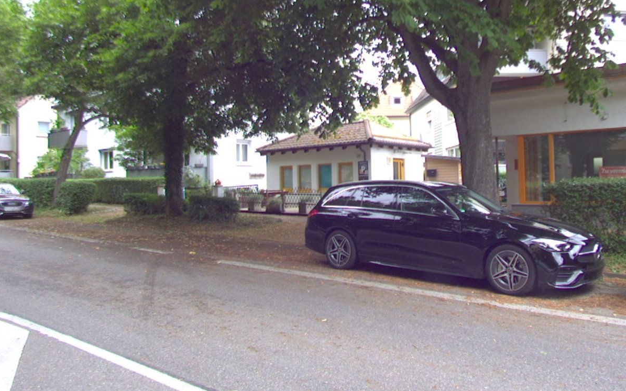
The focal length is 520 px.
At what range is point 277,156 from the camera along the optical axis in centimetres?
2440

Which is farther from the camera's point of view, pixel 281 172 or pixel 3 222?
pixel 281 172

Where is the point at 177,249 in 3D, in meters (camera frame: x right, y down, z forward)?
(-2.87, 1.11, 11.44)

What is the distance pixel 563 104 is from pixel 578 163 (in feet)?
16.8

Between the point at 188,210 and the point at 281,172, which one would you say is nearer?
the point at 188,210

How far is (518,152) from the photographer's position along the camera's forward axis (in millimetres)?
16088

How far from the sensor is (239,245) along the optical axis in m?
12.3

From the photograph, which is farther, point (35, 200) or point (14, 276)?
point (35, 200)

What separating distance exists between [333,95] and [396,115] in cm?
3282

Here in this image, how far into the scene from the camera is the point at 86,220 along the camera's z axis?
67.4 ft

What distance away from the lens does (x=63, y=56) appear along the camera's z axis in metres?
16.5

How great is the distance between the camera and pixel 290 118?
56.9 ft

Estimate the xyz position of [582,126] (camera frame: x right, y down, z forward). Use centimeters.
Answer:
(714, -177, 1337)

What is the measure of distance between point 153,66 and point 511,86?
9.33 m

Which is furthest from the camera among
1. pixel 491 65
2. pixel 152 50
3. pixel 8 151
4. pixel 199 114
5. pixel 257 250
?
pixel 8 151

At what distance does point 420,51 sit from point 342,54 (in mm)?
1756

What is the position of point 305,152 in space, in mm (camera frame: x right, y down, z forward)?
(-303, -1848, 22932)

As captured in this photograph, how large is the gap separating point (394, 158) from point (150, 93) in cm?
1076

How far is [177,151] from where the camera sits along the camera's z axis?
669 inches

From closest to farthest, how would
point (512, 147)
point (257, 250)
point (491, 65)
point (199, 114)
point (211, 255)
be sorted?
point (491, 65) < point (211, 255) < point (257, 250) < point (512, 147) < point (199, 114)

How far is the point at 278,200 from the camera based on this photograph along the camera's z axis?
20676 mm

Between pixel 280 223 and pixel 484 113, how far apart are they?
8212mm

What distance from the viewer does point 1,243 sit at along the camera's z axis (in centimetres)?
1290
